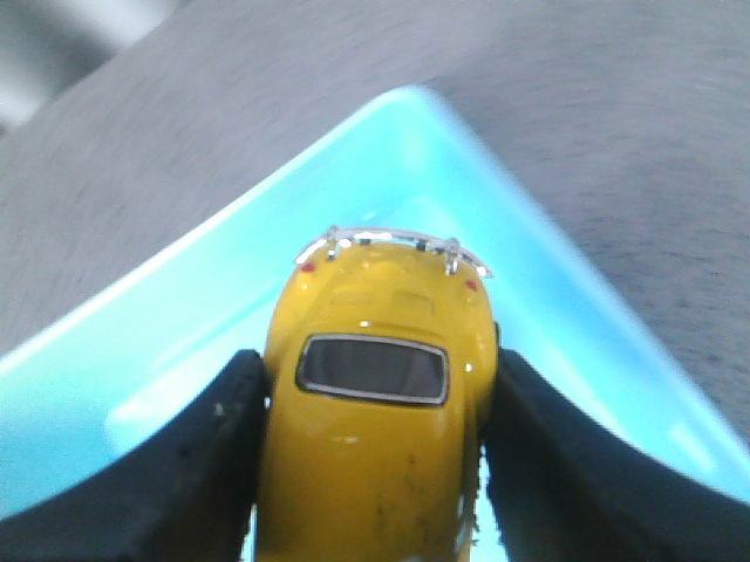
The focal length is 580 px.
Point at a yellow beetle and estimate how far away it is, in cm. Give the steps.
Position in the image: (381, 348)
Opposite edges: (272, 392), (489, 403)
Apparent size = √((489 − 272)² + (403 − 392)²) = 217 px
Real size ≈ 3.5 cm
Depth = focal length × real size ÷ apparent size = 580 × 3.5 ÷ 217 = 9.4 cm
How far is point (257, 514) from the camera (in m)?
0.07
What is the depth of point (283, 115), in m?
0.34
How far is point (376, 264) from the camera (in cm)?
11.5
